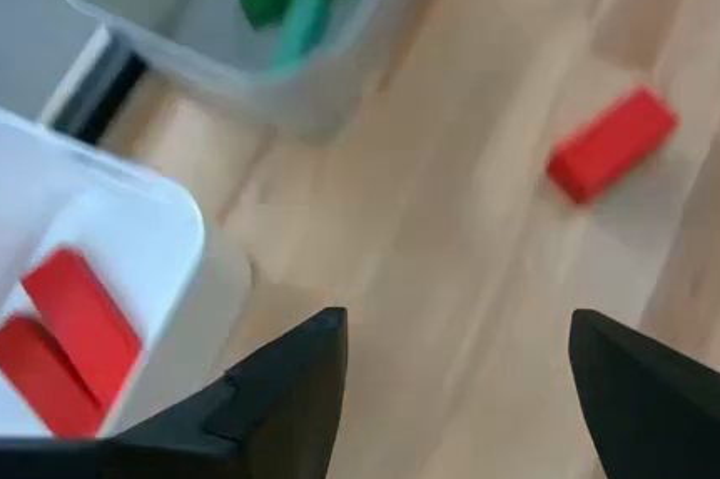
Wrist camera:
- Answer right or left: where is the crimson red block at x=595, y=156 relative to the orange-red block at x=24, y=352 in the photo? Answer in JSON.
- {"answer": "right"}
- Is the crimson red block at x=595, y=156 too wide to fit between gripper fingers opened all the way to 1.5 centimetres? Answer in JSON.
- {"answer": true}
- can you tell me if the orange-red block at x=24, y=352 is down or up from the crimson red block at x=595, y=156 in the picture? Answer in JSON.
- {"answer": "down"}
